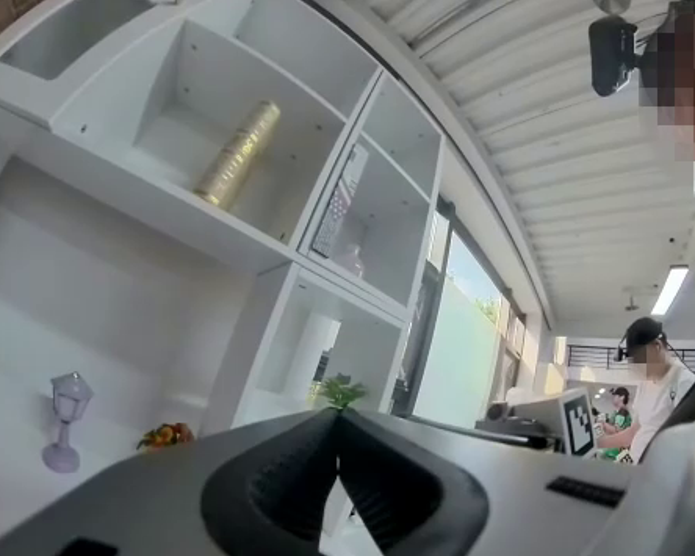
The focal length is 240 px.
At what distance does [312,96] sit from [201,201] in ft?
1.03

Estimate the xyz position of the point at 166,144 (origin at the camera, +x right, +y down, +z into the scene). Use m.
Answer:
(-0.415, -0.322, 0.432)

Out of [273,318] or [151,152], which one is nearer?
[273,318]

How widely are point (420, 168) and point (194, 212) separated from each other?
25.07 inches

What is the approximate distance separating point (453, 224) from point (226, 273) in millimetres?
1790

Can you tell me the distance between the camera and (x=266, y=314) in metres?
0.34

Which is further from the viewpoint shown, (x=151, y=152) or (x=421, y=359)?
(x=421, y=359)

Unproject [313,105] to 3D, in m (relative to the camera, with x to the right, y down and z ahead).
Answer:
(-0.063, -0.350, 0.423)

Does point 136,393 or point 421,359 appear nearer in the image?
point 136,393

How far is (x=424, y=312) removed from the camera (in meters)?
1.59

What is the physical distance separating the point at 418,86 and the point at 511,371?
3.57 m

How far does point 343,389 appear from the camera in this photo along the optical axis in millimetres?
422

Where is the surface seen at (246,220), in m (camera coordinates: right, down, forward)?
(-0.246, -0.145, 0.546)

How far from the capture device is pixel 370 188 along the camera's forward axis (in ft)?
2.02

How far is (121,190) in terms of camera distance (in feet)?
0.90

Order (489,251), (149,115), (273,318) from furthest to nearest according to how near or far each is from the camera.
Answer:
(489,251) > (149,115) > (273,318)

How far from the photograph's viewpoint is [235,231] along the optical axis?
30.8cm

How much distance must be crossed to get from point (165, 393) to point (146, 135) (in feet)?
2.01

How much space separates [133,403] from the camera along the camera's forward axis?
0.38 metres

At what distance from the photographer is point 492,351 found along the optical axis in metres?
2.44

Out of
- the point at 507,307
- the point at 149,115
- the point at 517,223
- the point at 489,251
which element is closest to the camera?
the point at 149,115

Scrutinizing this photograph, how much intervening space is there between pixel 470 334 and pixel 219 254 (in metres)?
2.24

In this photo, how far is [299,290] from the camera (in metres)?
0.44
